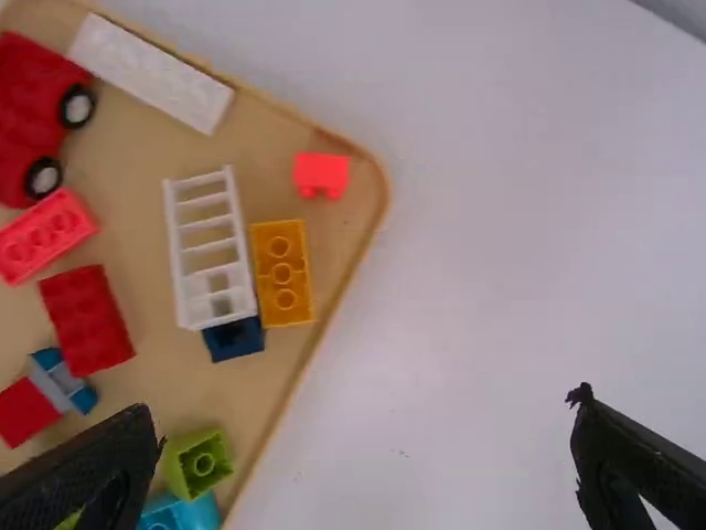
**Question:** For someone facing the lens head-on, which arm, left or right, could reach the dark blue block at column 233, row 341 without crossing their body?
**Answer:** right

**Question:** If you stood beside the camera facing the same way as the lens, which side is the dark blue block at column 233, row 341 on, right or left?
**Answer:** left

